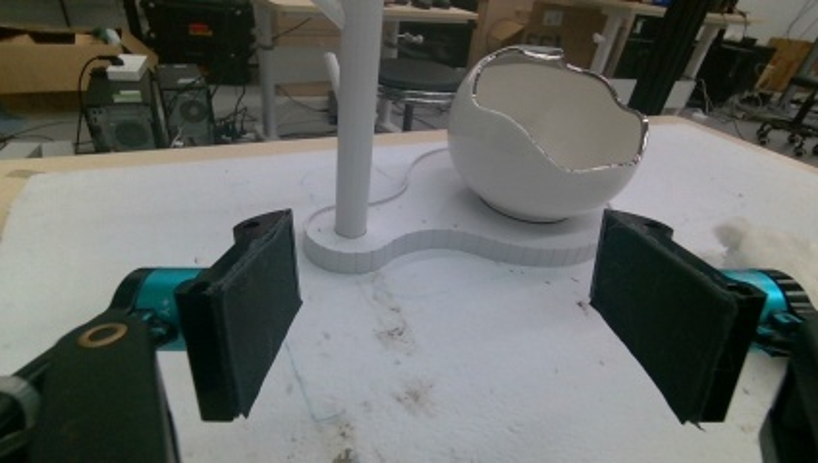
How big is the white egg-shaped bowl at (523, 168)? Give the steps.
True size ≈ 12.6 cm
Opposite edges: (461, 85), (620, 190)
Apparent size = sqrt((620 - 461)^2 + (190 - 85)^2) = 191 px
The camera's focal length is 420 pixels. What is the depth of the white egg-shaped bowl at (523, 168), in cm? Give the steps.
Depth = focal length * true size / apparent size = 420 * 12.6 / 191 = 27.7 cm
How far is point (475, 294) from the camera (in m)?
0.253
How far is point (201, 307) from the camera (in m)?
0.066
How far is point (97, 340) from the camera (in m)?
0.060
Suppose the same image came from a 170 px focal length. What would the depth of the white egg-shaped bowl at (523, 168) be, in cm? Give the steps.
Depth = focal length * true size / apparent size = 170 * 12.6 / 191 = 11.2 cm
